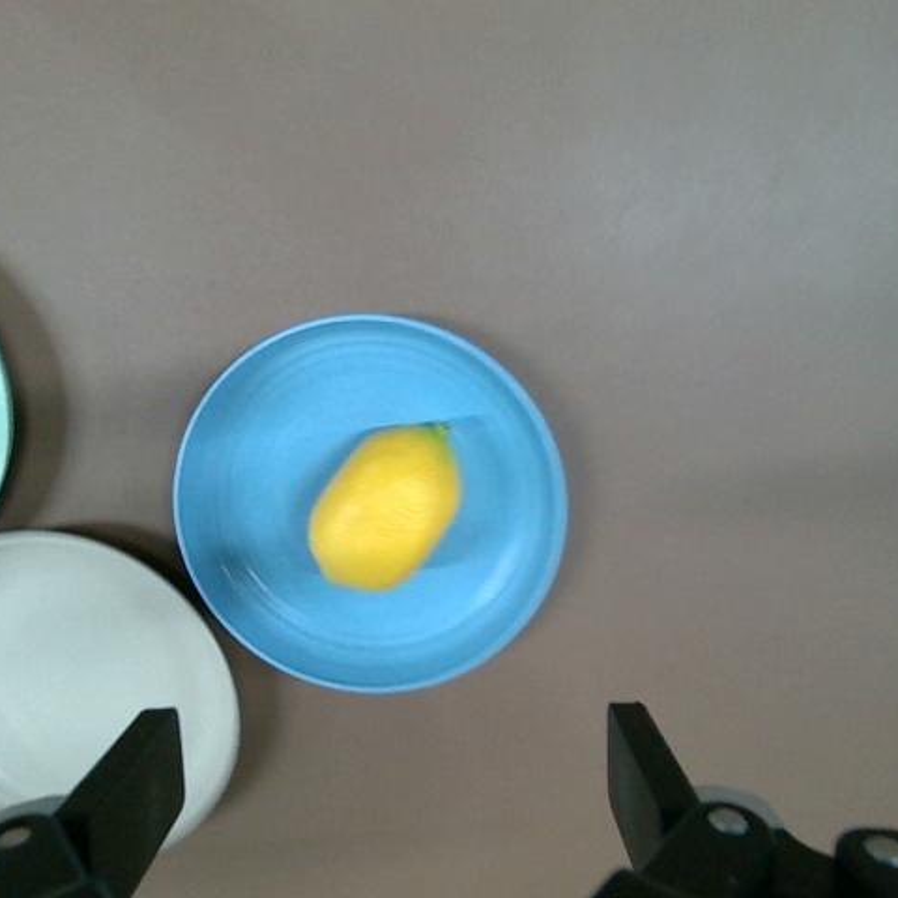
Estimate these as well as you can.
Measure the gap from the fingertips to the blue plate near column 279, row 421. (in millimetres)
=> 226 millimetres
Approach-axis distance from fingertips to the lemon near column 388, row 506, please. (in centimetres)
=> 14.7 centimetres
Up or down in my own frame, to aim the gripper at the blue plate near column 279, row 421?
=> Up
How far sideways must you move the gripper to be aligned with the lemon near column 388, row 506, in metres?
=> Left by 0.012 metres
